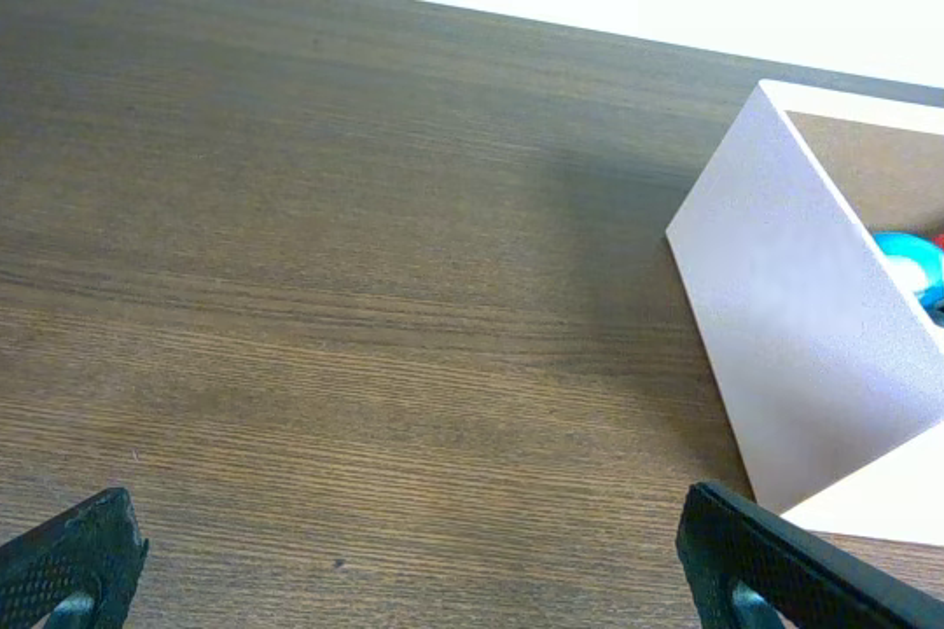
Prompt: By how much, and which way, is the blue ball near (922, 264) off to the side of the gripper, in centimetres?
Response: right 24.7

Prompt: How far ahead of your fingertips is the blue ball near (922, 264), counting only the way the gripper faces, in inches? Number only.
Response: 7.3

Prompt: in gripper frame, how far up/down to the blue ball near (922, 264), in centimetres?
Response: down 2.6

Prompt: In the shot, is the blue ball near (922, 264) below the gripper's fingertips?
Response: no

